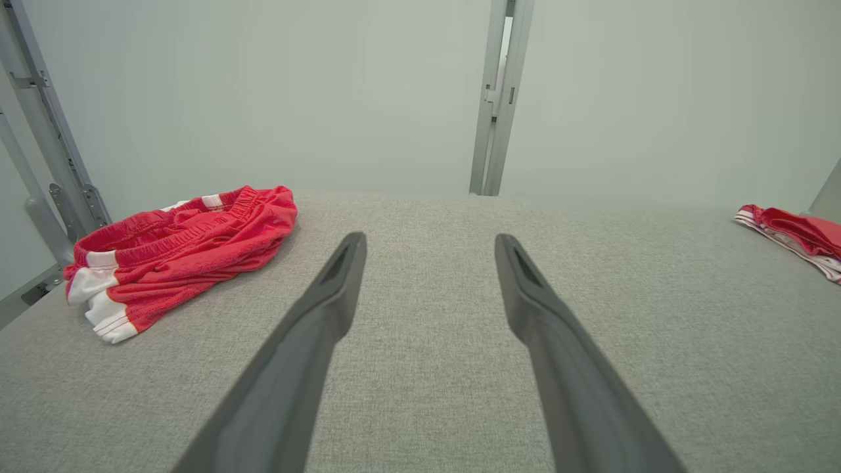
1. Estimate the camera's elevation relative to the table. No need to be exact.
~21 cm
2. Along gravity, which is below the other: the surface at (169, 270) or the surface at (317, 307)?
the surface at (169, 270)
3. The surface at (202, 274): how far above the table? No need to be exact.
~2 cm
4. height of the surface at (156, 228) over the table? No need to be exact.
~4 cm
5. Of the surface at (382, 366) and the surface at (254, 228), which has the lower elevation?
the surface at (382, 366)
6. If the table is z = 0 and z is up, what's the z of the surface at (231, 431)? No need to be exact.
~16 cm
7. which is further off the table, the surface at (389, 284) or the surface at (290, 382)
the surface at (290, 382)
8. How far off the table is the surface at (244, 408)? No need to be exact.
~16 cm
